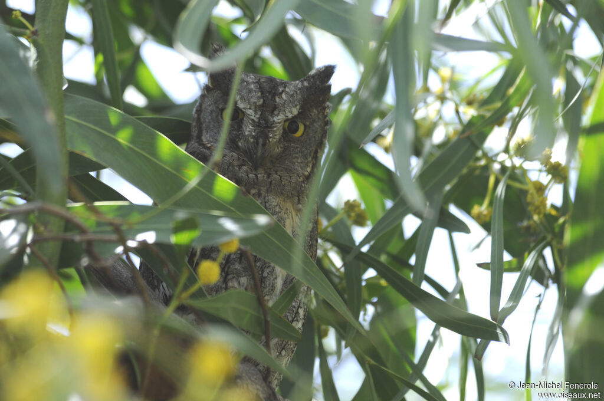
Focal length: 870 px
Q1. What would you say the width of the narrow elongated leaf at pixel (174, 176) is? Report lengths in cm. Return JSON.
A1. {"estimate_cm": 2.6}

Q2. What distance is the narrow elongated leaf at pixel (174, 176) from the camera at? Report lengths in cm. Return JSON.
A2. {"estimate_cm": 38.3}

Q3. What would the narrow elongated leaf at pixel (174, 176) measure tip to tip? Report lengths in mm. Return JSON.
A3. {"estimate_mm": 164}

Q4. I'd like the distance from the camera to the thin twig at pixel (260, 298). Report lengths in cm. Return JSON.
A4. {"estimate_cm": 37.4}

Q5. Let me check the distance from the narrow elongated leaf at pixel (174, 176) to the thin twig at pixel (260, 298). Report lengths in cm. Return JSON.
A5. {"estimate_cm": 6.6}

